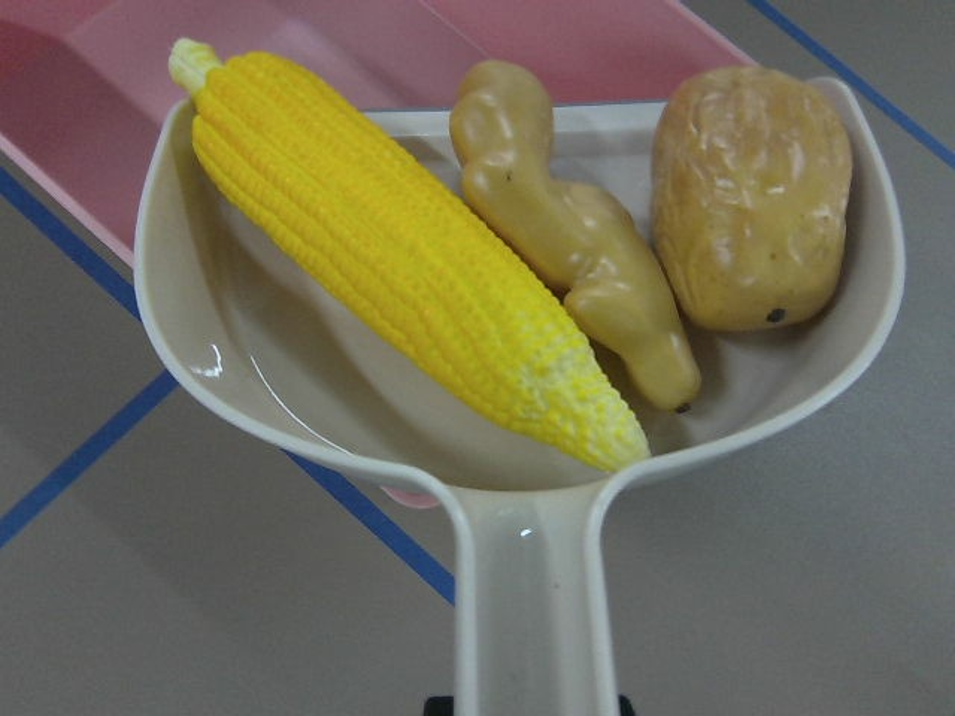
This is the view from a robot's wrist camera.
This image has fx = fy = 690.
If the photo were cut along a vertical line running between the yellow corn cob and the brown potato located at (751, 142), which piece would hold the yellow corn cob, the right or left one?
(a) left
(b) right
(a) left
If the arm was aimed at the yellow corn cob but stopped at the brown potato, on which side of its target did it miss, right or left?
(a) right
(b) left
(a) right
